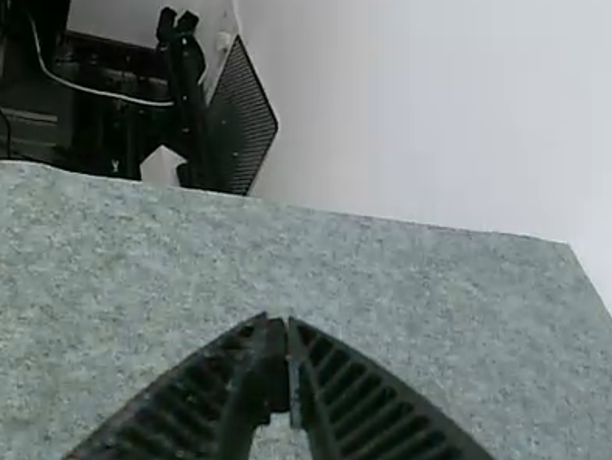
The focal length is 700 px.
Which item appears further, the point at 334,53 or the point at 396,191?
the point at 334,53

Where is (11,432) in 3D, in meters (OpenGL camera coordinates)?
(-0.122, -0.084, -0.298)

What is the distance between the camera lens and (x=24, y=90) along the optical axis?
1.413 m

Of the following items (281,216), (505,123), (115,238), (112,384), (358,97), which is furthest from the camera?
(358,97)

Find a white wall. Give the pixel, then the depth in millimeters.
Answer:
(499, 52), 653 millimeters

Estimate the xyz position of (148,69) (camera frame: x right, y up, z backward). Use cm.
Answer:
(-33.6, 34.3, -153.3)

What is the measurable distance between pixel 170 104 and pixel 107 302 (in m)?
1.121

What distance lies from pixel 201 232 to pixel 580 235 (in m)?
0.304

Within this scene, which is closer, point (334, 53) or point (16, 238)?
point (16, 238)

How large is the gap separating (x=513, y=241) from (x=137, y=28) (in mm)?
1175

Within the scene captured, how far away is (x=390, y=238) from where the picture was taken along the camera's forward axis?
1.572 ft

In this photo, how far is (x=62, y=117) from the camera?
1.405 metres

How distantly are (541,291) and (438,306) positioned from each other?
9.8cm

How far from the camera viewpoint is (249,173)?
117.4cm

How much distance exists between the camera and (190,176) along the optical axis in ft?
4.214

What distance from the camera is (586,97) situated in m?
0.555

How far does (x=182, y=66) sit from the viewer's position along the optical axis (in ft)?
4.693

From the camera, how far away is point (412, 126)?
30.19 inches
